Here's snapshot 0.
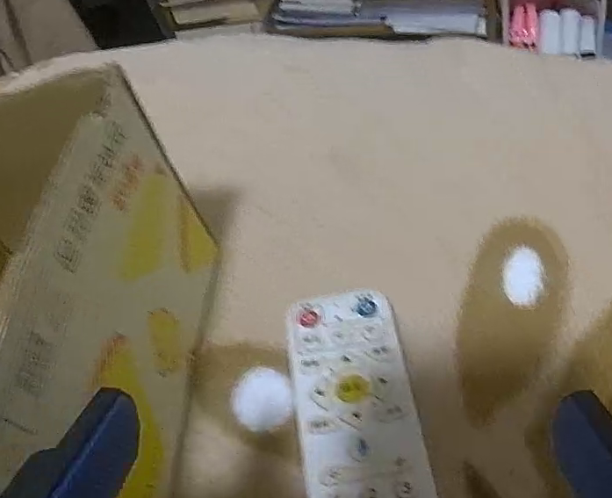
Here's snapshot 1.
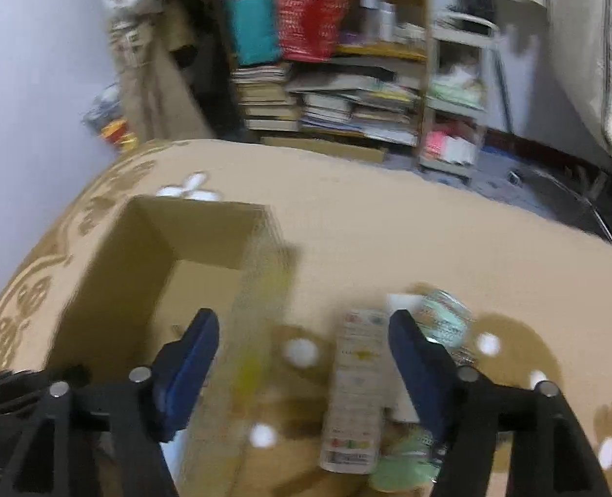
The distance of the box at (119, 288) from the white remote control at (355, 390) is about 23.2 centimeters.
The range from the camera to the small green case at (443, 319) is 22.7 centimeters.
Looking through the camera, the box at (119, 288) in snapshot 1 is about 24.5 centimeters away.
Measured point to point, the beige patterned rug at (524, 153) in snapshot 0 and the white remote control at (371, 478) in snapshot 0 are 18.2 centimeters apart.
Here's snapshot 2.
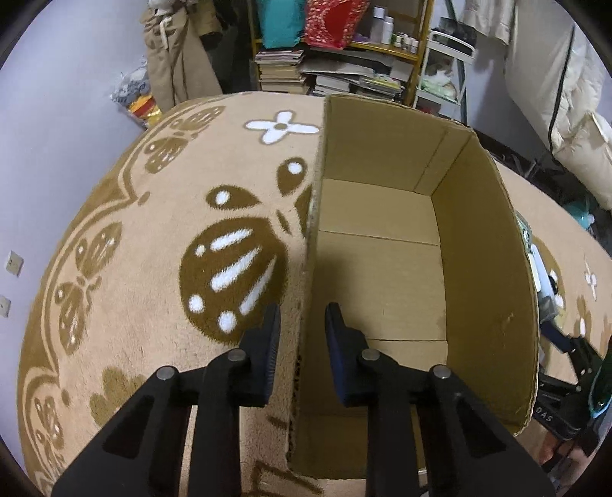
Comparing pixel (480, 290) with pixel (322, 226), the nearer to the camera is pixel (480, 290).
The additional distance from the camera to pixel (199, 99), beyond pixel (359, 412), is 26.7 centimeters.
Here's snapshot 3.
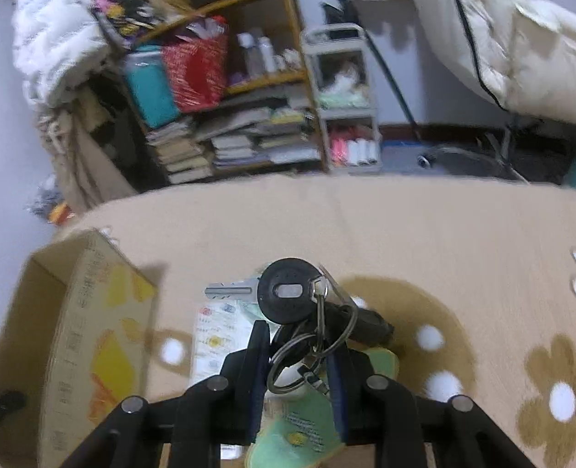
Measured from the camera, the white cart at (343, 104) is 84.1 centimeters away.
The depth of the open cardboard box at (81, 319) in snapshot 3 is 16.9 centimeters.
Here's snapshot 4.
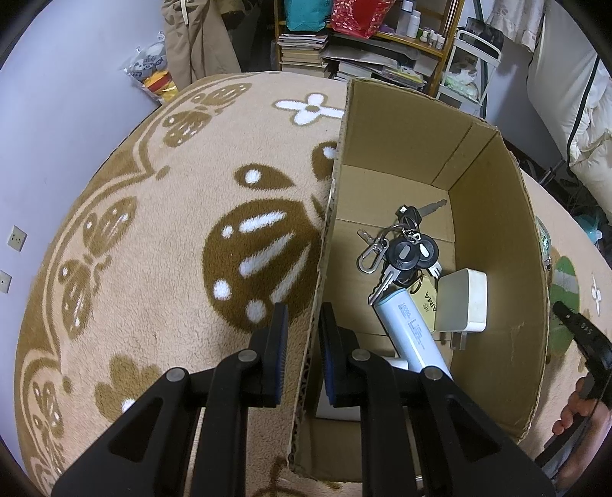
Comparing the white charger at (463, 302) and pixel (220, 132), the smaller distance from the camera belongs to the white charger at (463, 302).
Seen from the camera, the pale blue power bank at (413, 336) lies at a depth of 15.3 centimeters.
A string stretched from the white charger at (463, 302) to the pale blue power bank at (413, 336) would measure 4.9 centimeters.
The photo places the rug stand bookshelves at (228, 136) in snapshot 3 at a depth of 103.2 centimeters.
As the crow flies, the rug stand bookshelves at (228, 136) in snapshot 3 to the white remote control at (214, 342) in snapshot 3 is 94.6 centimeters.
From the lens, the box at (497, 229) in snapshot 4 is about 14.5 centimeters away.
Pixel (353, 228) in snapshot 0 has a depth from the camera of 25.7 centimeters.
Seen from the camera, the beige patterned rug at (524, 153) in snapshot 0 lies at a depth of 26.5 centimeters.
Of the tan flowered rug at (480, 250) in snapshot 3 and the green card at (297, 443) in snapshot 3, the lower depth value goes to the green card.
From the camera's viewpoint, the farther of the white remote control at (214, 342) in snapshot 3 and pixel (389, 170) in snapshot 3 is pixel (389, 170) in snapshot 3.
